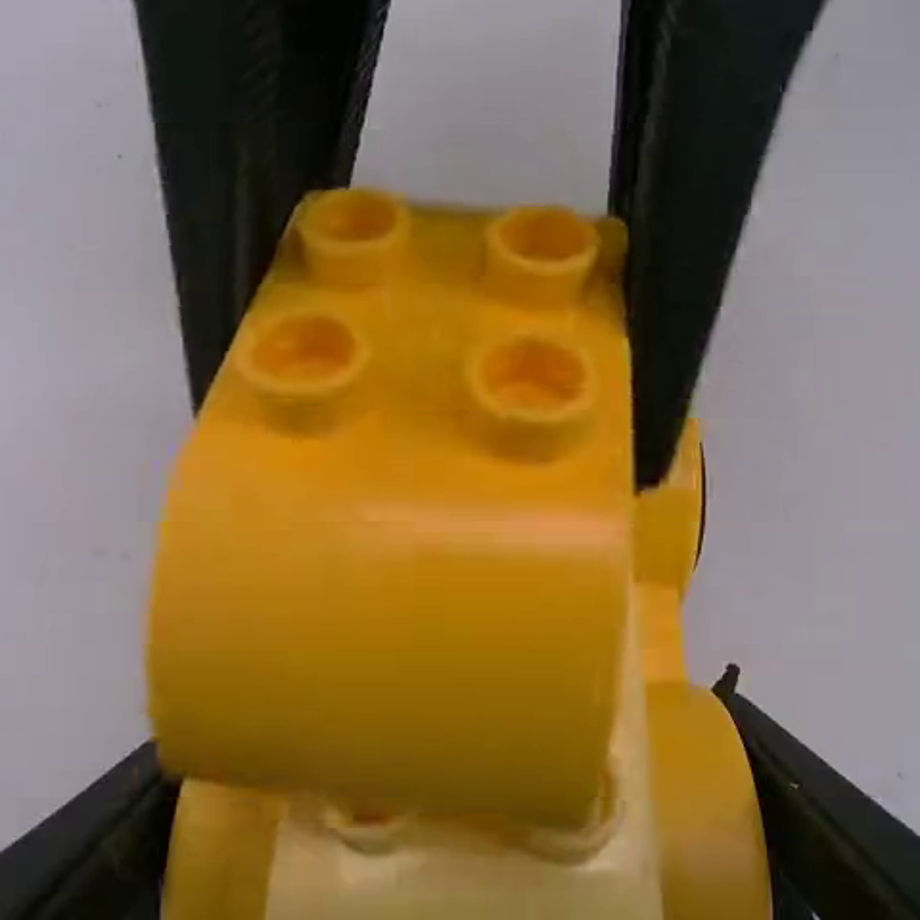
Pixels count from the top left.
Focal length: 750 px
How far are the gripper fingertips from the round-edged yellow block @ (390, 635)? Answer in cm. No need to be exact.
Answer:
Around 5 cm
